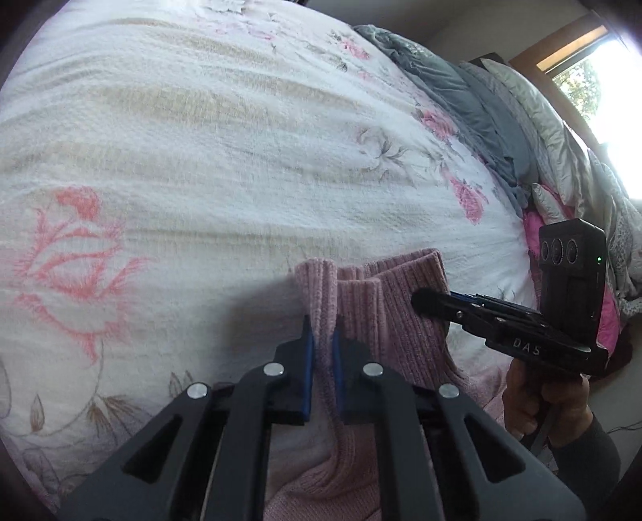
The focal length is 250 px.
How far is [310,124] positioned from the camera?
0.671 feet

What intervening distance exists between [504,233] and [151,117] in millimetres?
521

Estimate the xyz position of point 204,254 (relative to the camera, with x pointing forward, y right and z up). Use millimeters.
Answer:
(121, -63, 5)

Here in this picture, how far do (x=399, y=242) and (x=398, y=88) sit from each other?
0.454 metres

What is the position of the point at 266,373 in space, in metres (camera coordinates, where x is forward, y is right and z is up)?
(0.075, -0.019, -0.037)

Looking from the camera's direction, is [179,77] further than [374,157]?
No

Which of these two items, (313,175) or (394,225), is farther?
(394,225)

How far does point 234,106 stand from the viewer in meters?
0.161

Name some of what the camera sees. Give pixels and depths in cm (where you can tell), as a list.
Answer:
- window (602, 92)
- floral bedspread (200, 160): 13.2 cm
- pink ribbed turtleneck sweater (384, 316)

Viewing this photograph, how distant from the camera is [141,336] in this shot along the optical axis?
8.8 cm

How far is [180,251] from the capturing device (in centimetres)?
11.2

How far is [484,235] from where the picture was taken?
0.316 m

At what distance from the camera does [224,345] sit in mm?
114

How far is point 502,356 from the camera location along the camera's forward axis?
265 mm

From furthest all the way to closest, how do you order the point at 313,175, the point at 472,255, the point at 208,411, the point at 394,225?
1. the point at 472,255
2. the point at 394,225
3. the point at 313,175
4. the point at 208,411

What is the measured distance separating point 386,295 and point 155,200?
15.5 centimetres

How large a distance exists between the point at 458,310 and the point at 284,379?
0.122 meters

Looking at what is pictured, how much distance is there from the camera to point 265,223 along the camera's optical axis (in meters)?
0.150
